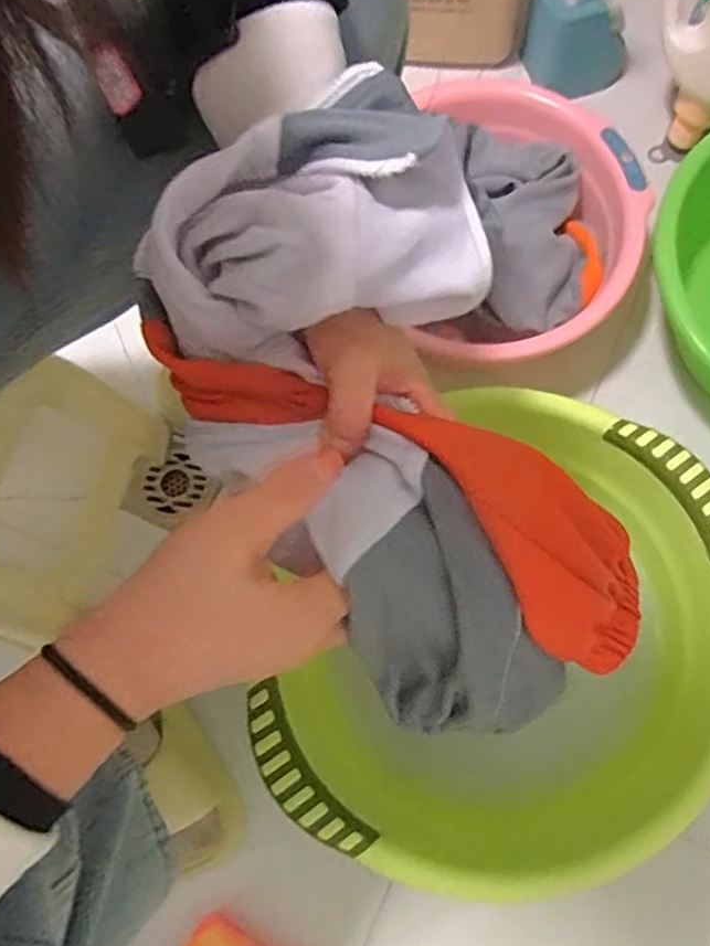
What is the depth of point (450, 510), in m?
0.30
